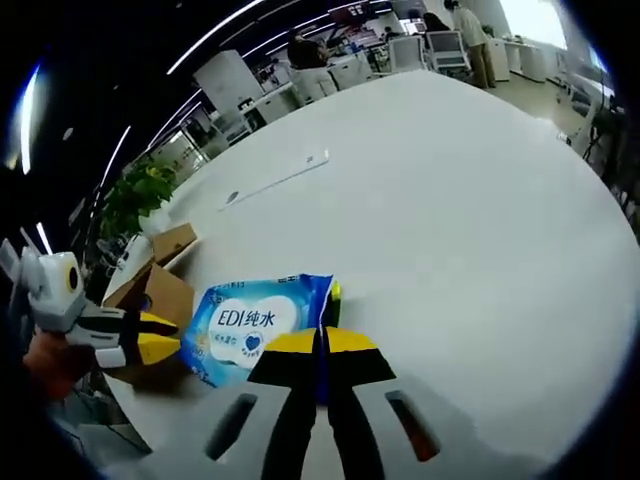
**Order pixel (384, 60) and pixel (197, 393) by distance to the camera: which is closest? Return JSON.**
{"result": "pixel (197, 393)"}

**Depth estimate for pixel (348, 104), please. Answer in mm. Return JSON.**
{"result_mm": 553}

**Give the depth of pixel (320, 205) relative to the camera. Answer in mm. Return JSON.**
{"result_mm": 295}

